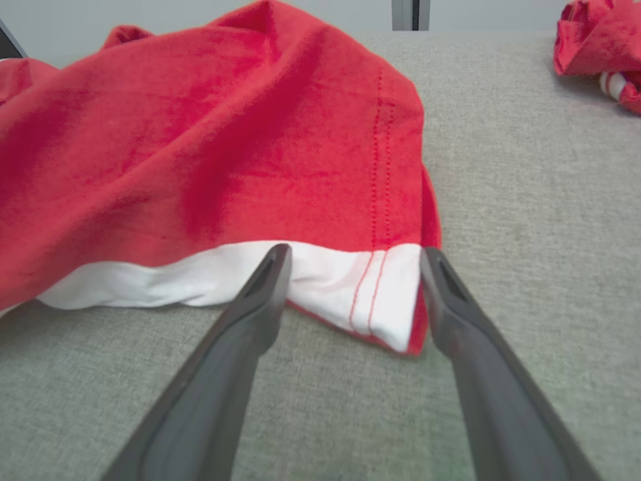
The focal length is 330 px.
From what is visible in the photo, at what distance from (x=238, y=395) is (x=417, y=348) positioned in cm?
5.4

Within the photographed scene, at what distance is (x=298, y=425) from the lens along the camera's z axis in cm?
9.9

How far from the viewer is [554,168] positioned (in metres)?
0.137

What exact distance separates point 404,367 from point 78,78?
0.140 m

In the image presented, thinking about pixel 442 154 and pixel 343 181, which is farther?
pixel 442 154

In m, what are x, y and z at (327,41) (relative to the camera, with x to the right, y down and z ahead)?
(0.003, -0.070, 0.114)

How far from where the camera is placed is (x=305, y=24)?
114 millimetres

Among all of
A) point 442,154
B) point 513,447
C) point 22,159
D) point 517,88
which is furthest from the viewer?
point 517,88

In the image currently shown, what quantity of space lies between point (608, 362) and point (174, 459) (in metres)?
0.115

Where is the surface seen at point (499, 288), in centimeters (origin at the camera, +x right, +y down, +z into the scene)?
(6.2, 1.7, 10.8)

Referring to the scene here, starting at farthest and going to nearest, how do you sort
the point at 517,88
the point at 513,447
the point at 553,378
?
the point at 517,88 > the point at 553,378 > the point at 513,447

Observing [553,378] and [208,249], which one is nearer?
[553,378]

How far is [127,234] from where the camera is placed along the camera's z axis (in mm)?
114

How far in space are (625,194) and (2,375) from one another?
25.9cm

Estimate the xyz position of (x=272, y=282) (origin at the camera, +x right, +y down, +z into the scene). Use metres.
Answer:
(-0.013, 0.011, 0.090)

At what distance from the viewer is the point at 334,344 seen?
11.0 centimetres

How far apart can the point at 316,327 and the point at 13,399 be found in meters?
0.113

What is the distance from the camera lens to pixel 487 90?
0.618 feet

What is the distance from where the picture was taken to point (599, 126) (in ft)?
0.493

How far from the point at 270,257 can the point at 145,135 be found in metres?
0.061

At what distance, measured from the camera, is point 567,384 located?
0.286 ft

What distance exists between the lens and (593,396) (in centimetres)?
8.4

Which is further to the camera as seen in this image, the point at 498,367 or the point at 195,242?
the point at 195,242
